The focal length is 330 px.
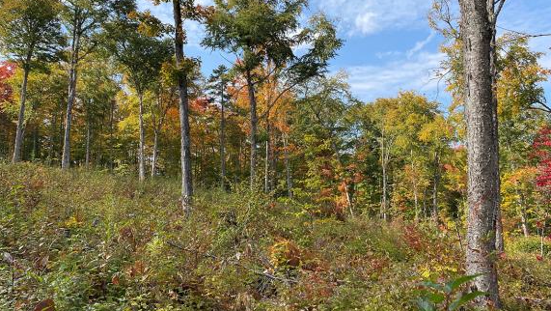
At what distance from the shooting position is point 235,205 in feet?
21.1

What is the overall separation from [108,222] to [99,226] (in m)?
0.22

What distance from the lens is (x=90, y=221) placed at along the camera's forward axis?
5.68 metres

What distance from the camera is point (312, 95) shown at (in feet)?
69.7

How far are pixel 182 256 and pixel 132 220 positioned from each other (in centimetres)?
139

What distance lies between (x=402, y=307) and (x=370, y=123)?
26.0 meters

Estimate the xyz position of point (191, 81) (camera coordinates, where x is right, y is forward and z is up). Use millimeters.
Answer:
(-5223, 20233, 4586)

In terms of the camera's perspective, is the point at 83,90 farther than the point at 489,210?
Yes

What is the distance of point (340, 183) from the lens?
2179 centimetres

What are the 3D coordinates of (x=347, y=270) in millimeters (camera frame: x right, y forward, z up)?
(1042, 4754, -1664)

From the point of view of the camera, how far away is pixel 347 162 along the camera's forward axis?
2500cm

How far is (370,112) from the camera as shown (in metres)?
27.3

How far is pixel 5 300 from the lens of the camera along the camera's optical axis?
2.85 metres

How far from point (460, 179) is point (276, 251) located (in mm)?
19341

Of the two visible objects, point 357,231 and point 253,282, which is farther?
point 357,231

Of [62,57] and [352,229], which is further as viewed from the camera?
[62,57]

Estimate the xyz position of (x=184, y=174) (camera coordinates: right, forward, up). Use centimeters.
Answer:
(-260, 932, -54)

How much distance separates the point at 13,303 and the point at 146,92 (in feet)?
61.0

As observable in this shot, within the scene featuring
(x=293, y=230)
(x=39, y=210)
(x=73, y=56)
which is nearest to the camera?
(x=39, y=210)

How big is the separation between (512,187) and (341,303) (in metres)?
21.1

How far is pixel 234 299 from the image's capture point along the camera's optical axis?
3.99 m

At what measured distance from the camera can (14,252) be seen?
4.02 m

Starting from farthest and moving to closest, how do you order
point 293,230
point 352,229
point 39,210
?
point 352,229 > point 293,230 > point 39,210
